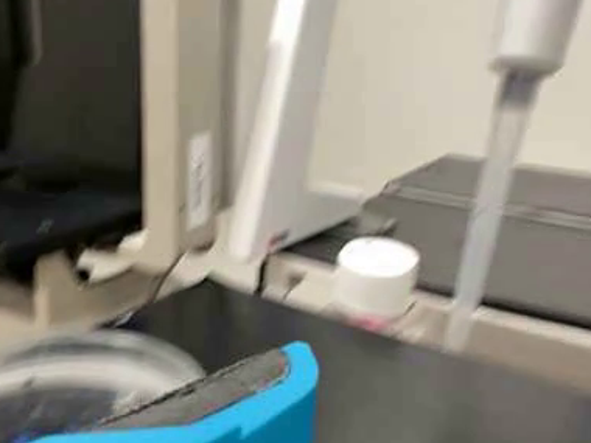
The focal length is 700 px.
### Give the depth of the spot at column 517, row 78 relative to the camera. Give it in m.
0.344 m.

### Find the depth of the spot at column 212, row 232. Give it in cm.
I'd say 46.4 cm.

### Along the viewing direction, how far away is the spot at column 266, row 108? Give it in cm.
Close to 43.9 cm.

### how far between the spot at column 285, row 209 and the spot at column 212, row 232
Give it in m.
It comes to 0.052 m.

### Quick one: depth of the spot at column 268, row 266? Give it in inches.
About 19.3 in from the camera.

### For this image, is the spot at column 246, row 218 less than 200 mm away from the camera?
No.

